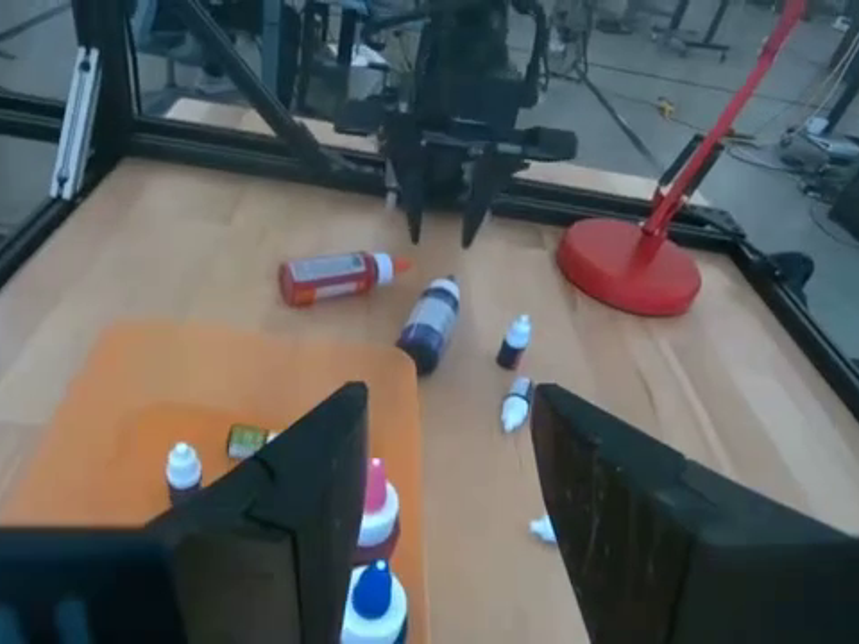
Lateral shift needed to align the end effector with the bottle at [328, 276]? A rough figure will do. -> left 7 centimeters
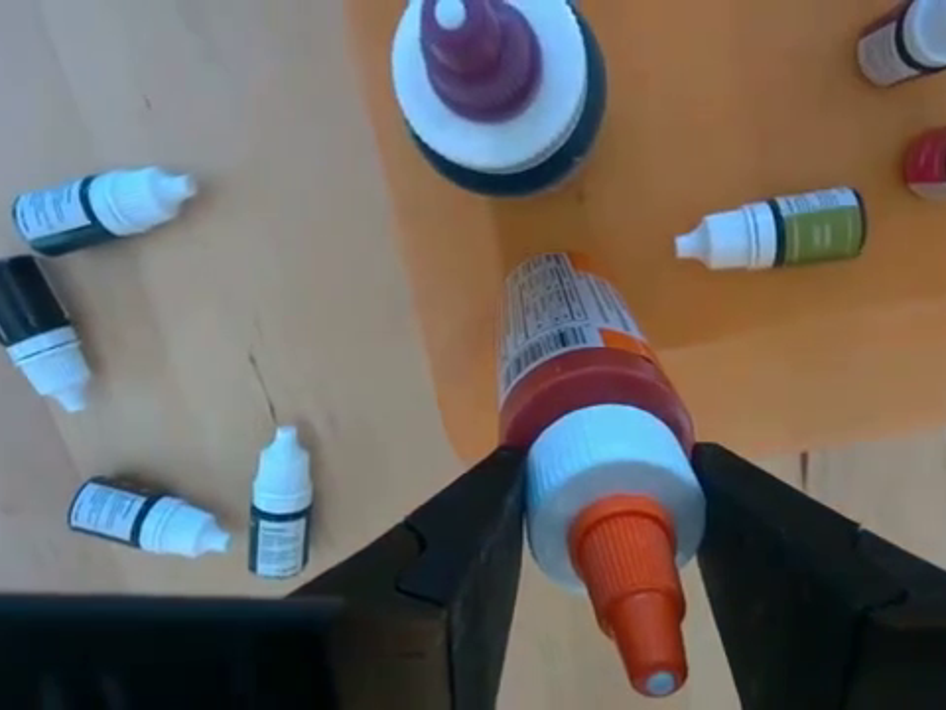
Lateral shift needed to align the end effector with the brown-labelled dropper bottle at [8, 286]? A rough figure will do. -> left 16 centimeters
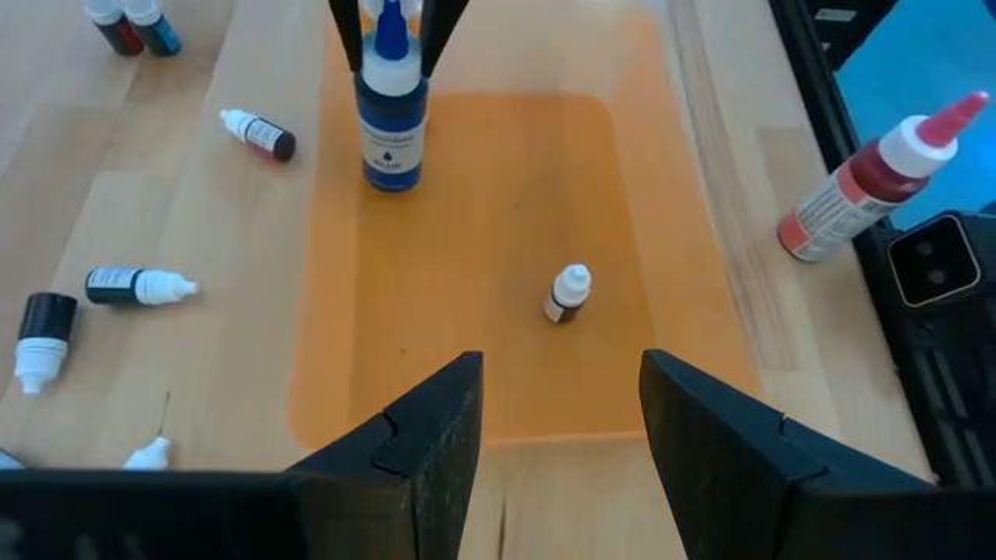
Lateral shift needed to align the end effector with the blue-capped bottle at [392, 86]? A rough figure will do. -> left 6 centimeters
